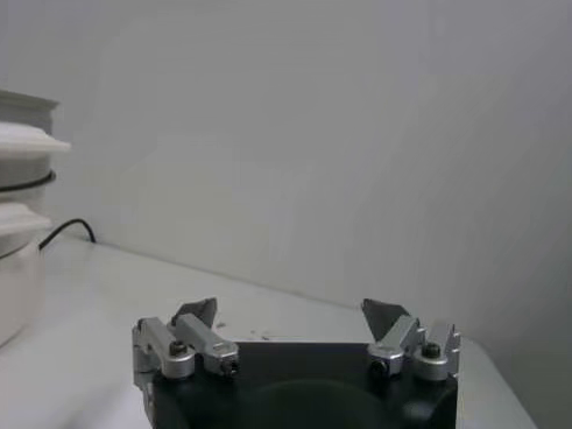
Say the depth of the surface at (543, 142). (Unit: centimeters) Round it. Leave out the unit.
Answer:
51
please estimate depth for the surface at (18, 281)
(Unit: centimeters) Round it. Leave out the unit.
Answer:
33
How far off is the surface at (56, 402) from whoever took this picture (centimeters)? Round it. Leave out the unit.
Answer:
28
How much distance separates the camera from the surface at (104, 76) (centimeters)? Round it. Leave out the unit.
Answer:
61
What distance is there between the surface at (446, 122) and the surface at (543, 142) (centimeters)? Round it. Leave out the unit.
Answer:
12
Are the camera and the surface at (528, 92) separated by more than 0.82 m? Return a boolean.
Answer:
false
